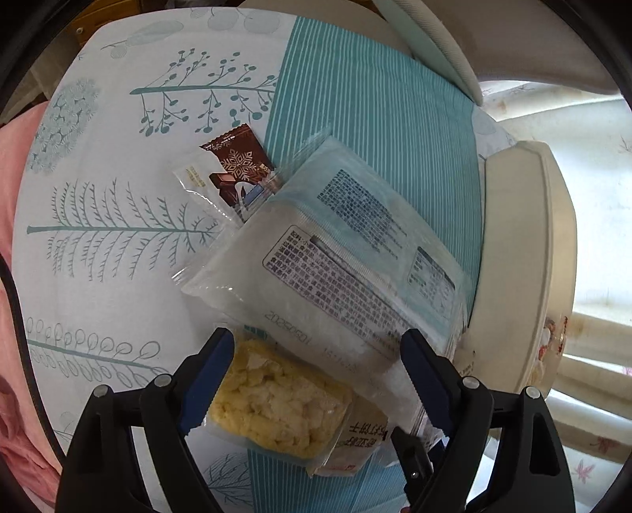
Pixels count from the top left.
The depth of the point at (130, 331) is 11 cm.
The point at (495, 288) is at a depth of 19 cm.
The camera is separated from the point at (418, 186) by 18 cm.
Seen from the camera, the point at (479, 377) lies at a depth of 18 cm.
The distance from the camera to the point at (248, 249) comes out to 10 cm.
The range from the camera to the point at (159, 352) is 12 cm.
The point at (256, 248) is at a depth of 10 cm.
